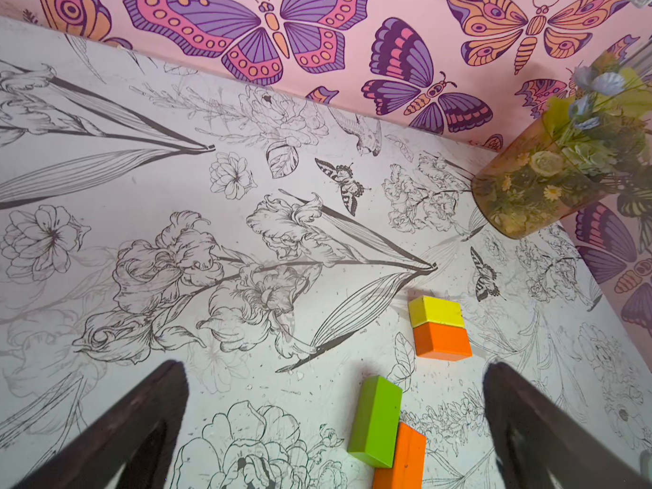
Left/right offset of the yellow brick at (436, 311) with respect to the end effector? Use cm. Use a full sentence. Laterally, the yellow brick at (436, 311) lies away from the gripper tips by 11.9 centimeters right.
How far must the end effector travel sideways and vertically to aim directly at the green brick at (376, 419)? Use cm. Use a full sentence. The gripper is lined up with the green brick at (376, 419) once it moves 3.4 centimeters right and 20.3 centimeters down.
How far is the orange brick at (441, 341) displaced sideways from the gripper fingers? Use cm. Use a full sentence. The off-center distance of the orange brick at (441, 341) from the gripper centerline is 11.9 centimeters right.
What's the approach-axis offset to the orange brick at (441, 341) from the fingertips? Use cm. Use a full sentence. The remaining forward travel before the fingers are even with the orange brick at (441, 341) is 19.2 centimeters.
